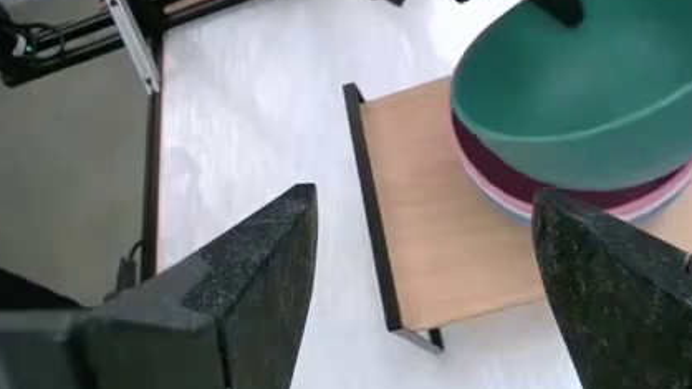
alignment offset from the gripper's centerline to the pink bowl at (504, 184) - Right: 6.9 cm / down: 10.4 cm
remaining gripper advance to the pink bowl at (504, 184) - 21.2 cm
